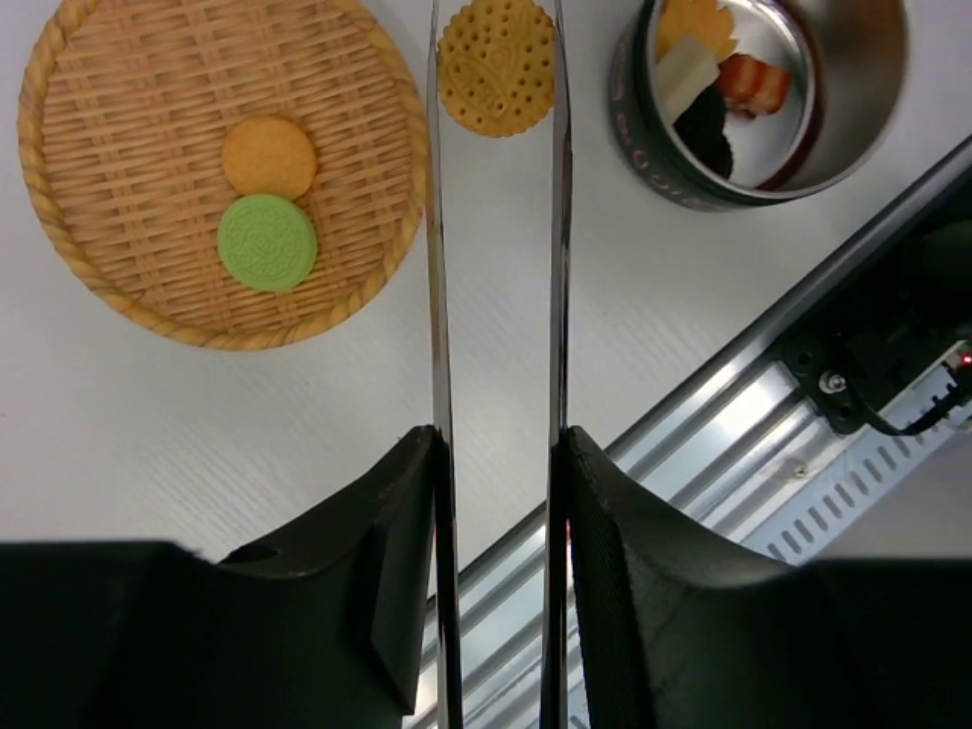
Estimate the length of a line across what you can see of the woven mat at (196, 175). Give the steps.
Actual size ~ 17.5 cm
Endpoints: (23, 175), (426, 175)
Size in the image = 426 - 23 = 403 px
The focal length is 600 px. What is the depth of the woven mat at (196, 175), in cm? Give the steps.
Depth = focal length * actual size / size in the image = 600 * 17.5 / 403 = 26.1 cm
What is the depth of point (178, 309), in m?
0.28
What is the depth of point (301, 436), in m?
0.31
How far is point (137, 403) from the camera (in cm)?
29.7
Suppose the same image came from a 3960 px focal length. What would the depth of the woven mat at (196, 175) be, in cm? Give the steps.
Depth = focal length * actual size / size in the image = 3960 * 17.5 / 403 = 172.0 cm
